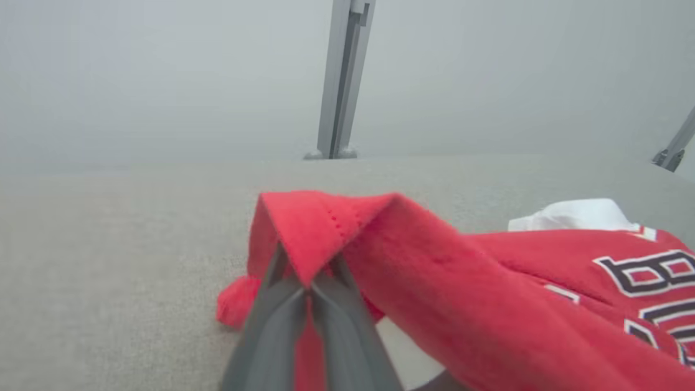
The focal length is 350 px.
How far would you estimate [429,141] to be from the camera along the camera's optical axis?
0.79m

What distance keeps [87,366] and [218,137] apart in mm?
515

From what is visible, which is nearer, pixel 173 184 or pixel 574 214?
pixel 574 214

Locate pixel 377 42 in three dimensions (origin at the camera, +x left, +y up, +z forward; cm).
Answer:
(-5.2, 26.9, 63.5)

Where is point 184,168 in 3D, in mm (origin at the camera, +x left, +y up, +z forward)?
(165, 28, 346)

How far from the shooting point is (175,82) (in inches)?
21.72

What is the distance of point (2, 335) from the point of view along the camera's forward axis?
164 mm

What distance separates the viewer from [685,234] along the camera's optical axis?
359 millimetres

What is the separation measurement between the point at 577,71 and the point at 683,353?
761 millimetres

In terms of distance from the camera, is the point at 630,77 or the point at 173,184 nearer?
the point at 173,184

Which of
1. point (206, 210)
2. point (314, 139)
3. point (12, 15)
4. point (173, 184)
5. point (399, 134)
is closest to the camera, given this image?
point (206, 210)

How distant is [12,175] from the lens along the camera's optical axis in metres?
0.54

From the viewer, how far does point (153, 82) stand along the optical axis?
21.33 inches

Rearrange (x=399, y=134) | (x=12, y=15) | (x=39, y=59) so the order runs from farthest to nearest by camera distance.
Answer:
(x=399, y=134)
(x=39, y=59)
(x=12, y=15)

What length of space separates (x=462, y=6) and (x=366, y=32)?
0.585 ft

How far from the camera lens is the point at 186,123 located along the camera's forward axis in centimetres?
59.3

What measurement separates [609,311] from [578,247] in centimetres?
4.2

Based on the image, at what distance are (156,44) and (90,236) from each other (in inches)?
15.52

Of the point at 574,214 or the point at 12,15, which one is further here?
the point at 12,15

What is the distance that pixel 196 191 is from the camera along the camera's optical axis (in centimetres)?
30.7

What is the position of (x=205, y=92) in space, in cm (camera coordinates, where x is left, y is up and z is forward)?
(23.8, 17.3, 57.6)

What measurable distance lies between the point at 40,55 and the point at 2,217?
0.36 m

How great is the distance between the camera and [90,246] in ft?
0.75
